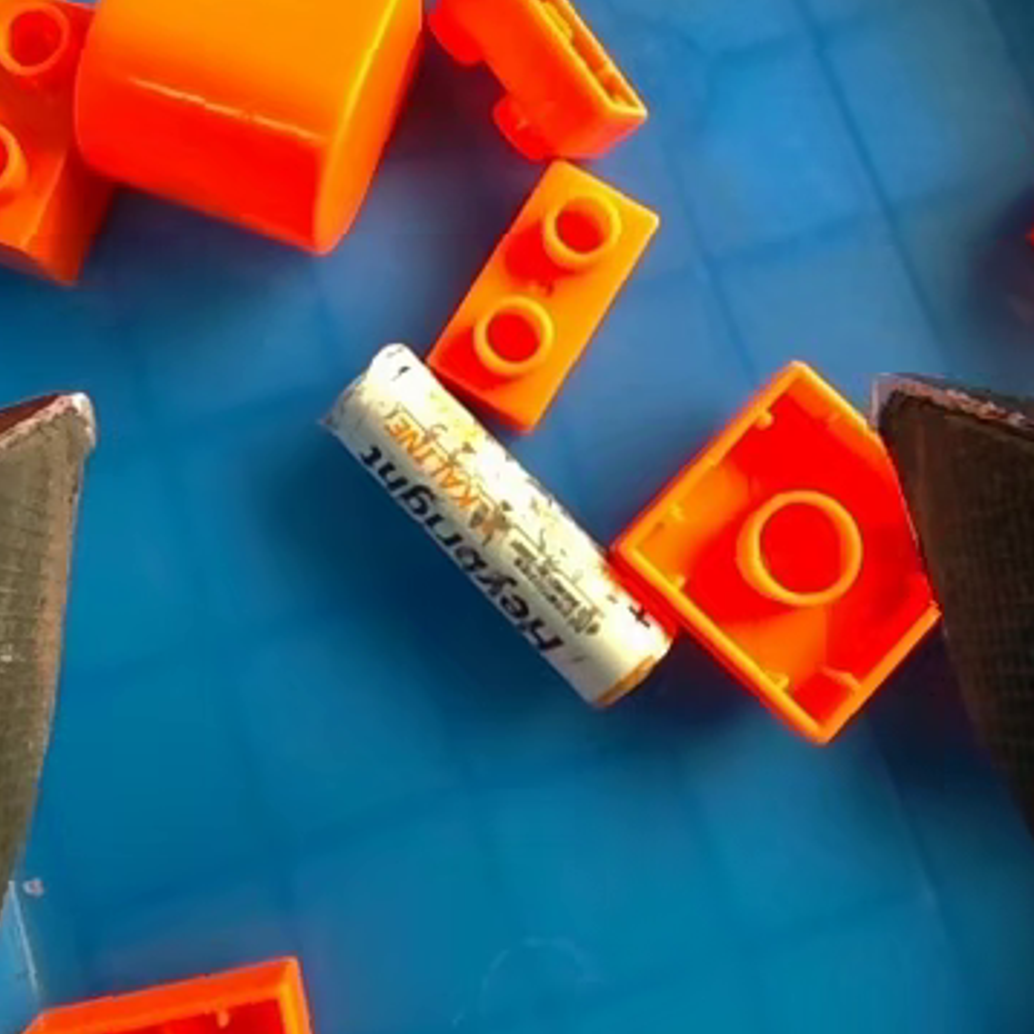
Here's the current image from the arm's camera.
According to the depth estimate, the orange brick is 13.5 cm from the camera.
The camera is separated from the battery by 12.6 cm.
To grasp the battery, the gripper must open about 1.3 cm.
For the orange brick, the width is 1.5 cm.
